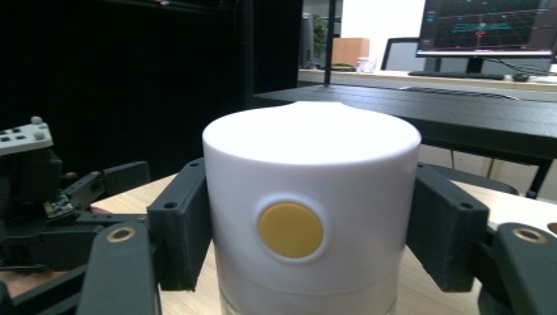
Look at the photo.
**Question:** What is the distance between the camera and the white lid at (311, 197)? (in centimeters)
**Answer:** Around 6.0 cm.

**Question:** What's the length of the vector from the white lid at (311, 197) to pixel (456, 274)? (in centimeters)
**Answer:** Close to 4.5 cm.

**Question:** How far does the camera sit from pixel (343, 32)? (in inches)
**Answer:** Somewhere near 141.0 in.

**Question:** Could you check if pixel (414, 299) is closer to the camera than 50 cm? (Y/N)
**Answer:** Y

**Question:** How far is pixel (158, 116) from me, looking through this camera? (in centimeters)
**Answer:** I'd estimate 135.3 cm.

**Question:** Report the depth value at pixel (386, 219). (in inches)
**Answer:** Pixel (386, 219) sits about 2.7 in away.

